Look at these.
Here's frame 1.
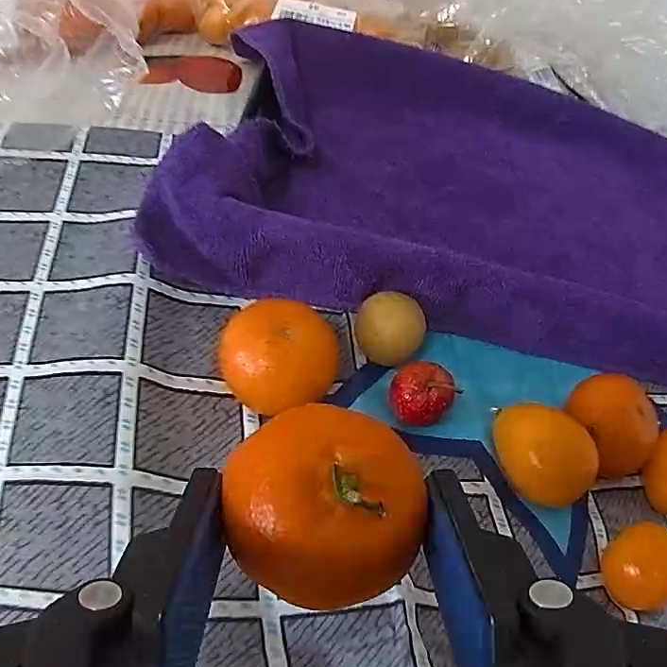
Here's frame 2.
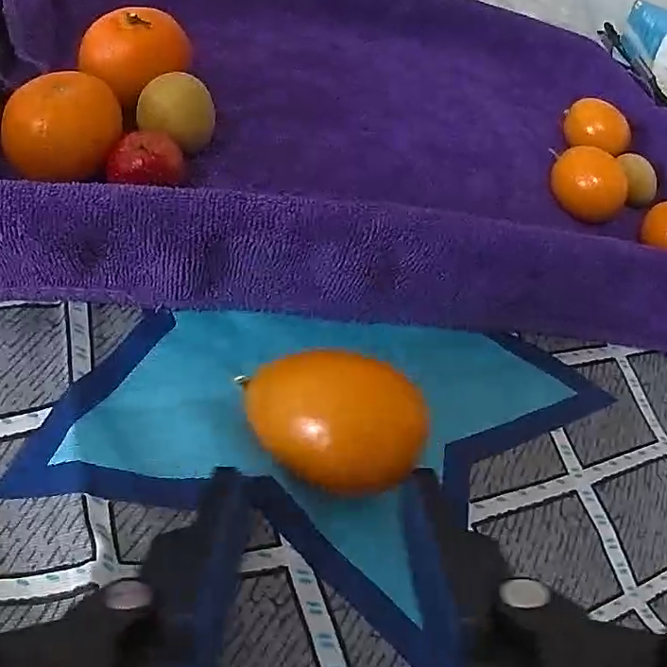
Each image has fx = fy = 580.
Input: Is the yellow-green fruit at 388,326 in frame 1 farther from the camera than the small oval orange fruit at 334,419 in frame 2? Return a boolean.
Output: true
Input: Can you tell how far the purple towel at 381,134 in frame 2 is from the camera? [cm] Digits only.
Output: 22.1
